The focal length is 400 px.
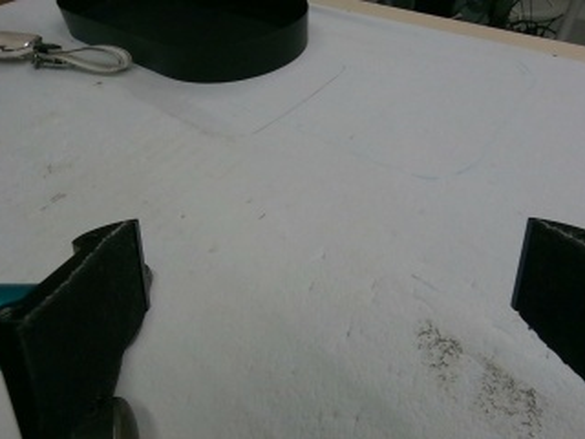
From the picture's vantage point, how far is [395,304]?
176 millimetres

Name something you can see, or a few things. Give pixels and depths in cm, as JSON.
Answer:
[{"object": "white fob", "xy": [2, 44], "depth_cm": 37.1}]

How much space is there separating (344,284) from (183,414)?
8.6 cm

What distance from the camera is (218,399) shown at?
0.151 m

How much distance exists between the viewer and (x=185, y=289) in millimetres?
186

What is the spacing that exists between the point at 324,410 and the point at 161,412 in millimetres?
61

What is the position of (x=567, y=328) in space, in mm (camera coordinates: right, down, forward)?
(53, 21, 77)

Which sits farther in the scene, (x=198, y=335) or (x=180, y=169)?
(x=180, y=169)

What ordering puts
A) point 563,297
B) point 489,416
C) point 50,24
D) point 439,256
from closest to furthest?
1. point 563,297
2. point 489,416
3. point 439,256
4. point 50,24

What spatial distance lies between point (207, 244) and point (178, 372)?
0.219ft

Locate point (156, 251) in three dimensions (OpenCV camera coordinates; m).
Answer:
(-0.070, 0.016, 0.203)

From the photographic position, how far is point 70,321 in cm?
6.4

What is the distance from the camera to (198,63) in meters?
0.313

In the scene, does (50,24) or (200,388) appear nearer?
(200,388)

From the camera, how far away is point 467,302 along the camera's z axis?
0.174 m

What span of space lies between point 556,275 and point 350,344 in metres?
0.099

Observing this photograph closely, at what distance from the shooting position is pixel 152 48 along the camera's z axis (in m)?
0.324

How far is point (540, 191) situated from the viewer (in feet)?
0.721
